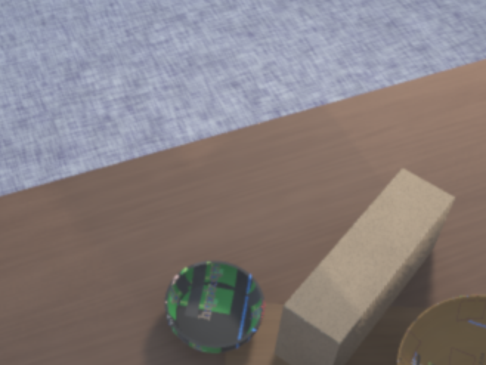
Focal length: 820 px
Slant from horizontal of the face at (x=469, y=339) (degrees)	38
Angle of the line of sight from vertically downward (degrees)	40
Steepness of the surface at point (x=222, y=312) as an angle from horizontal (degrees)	0
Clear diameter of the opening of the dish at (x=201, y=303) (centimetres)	8.8
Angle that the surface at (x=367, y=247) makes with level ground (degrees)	0
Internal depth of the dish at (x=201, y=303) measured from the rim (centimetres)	2.4
